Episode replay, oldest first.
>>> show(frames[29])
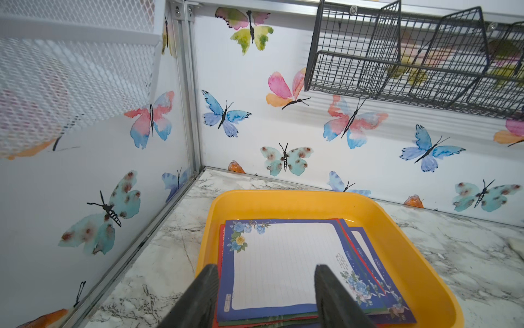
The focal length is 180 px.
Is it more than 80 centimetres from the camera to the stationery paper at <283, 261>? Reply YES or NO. NO
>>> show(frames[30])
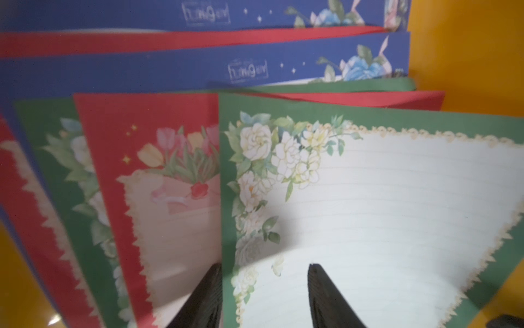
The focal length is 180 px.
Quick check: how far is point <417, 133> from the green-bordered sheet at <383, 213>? 4.4 centimetres
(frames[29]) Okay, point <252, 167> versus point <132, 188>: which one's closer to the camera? point <132, 188>
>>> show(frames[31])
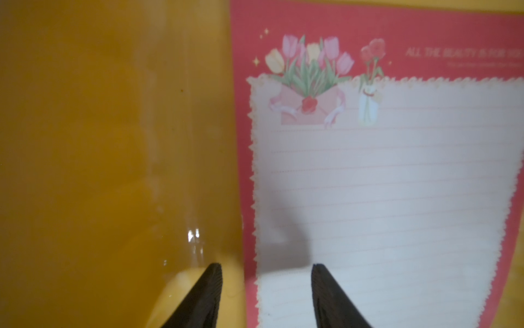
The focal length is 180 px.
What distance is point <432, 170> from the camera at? 9.9 centimetres
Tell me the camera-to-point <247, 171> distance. 8.6 centimetres
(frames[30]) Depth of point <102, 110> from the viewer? 6.4 centimetres
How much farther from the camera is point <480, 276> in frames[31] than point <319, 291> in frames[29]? 3.4 centimetres
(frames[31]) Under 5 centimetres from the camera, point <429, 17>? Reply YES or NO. NO
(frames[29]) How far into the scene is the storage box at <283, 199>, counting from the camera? 40.9 centimetres
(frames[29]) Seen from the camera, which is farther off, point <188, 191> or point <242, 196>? point <188, 191>
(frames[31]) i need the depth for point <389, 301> 11.8 centimetres
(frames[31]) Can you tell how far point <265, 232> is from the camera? 10.1 centimetres
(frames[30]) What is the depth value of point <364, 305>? 12.4 centimetres
